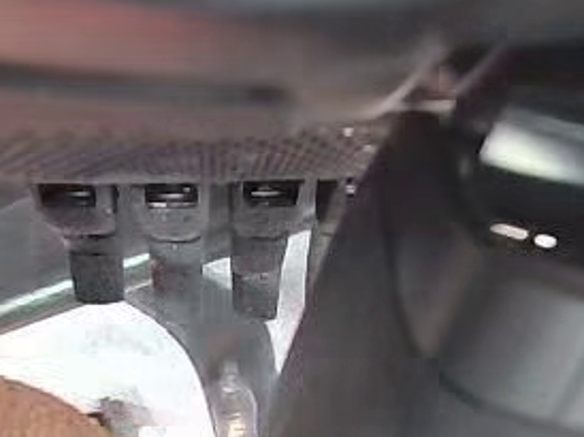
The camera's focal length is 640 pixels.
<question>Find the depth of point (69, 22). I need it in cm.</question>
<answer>About 5.4 centimetres from the camera.</answer>
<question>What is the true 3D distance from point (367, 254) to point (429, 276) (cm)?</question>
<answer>That's roughly 0.9 centimetres.</answer>
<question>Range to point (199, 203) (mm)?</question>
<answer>The camera is 121 millimetres from point (199, 203).</answer>
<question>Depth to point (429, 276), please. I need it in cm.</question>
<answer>That's 6.0 centimetres.</answer>
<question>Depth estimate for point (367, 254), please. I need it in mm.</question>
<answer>68 millimetres from the camera.</answer>
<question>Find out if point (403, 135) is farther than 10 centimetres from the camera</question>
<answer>no</answer>
